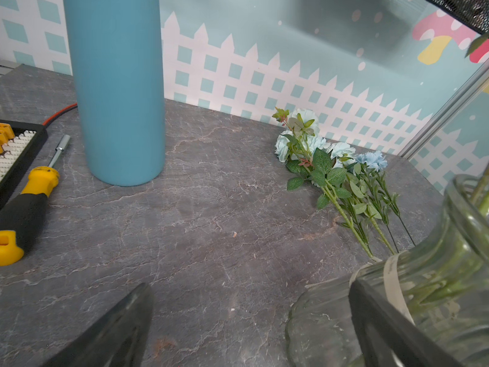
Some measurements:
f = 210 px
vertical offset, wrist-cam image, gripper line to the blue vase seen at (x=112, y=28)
Should be 0.115 m up.

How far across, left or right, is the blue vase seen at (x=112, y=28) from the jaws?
0.116 m left, roughly.

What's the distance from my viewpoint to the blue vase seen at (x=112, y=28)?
About 0.172 m.

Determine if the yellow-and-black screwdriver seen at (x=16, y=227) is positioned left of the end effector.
yes

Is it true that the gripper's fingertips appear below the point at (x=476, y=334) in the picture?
No.

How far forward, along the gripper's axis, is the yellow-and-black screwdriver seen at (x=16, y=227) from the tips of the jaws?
About 0.087 m along the axis.

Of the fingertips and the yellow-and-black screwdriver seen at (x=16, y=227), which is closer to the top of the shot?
The yellow-and-black screwdriver seen at (x=16, y=227) is closer to the top edge than the fingertips.

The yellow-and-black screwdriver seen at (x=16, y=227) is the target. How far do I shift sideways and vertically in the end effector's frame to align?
It's 0.215 m left and 0.035 m down in the gripper's frame.

